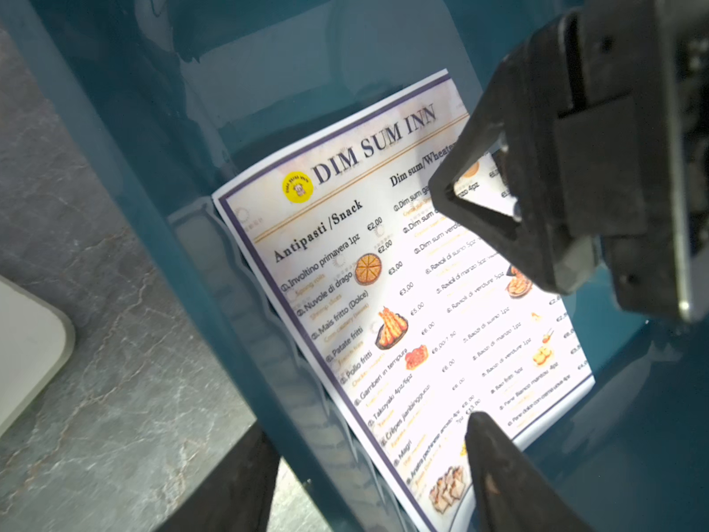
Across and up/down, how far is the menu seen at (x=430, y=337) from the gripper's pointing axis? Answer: 3.5 cm to the right and 2.1 cm down
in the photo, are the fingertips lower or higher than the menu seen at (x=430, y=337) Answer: lower
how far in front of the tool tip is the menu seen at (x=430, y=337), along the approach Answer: about 6.7 cm
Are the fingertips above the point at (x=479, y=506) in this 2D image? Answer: yes
